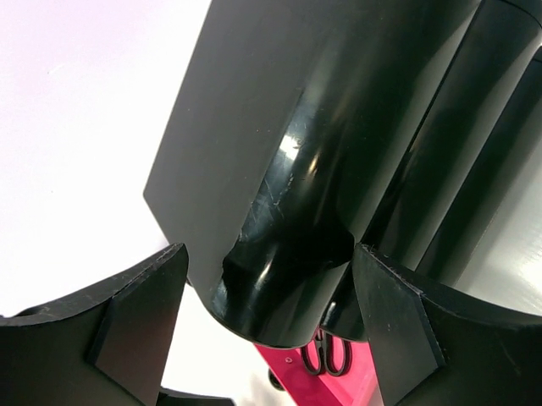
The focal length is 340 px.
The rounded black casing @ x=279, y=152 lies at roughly thirteen centimetres from the camera.
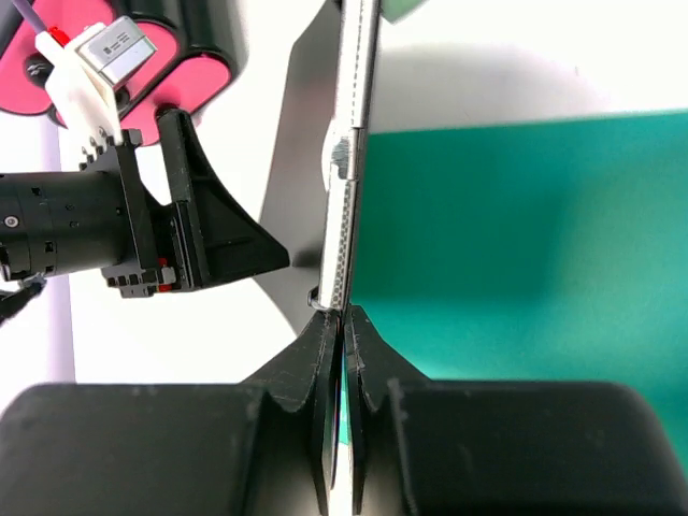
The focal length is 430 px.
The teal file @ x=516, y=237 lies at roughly twenty-six centimetres from the camera.
